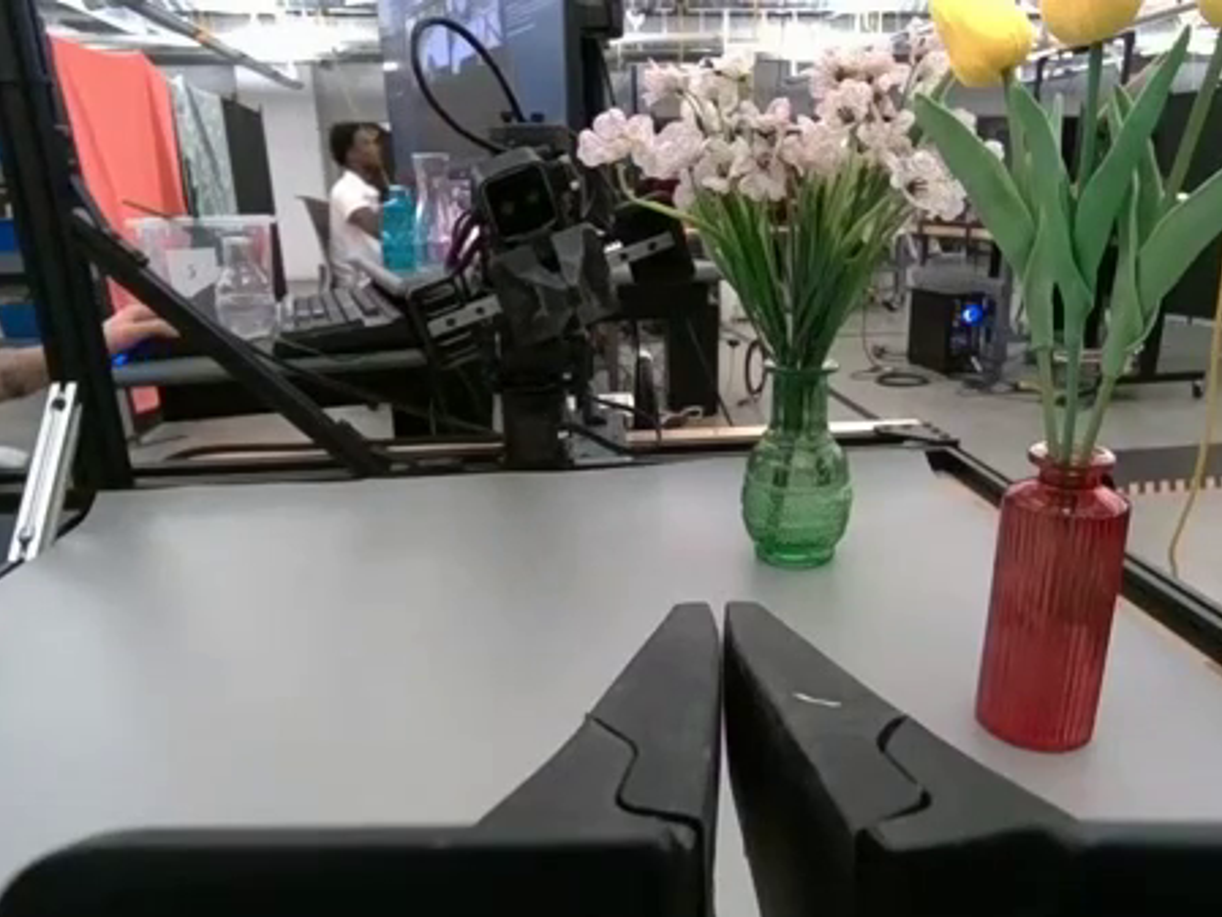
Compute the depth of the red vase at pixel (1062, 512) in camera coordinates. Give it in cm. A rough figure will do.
36 centimeters
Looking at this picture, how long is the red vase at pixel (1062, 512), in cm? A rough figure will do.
13 centimeters
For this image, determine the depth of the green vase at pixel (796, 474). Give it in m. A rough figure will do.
0.57 meters
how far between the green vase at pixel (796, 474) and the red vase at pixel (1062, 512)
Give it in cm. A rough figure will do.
22 centimeters
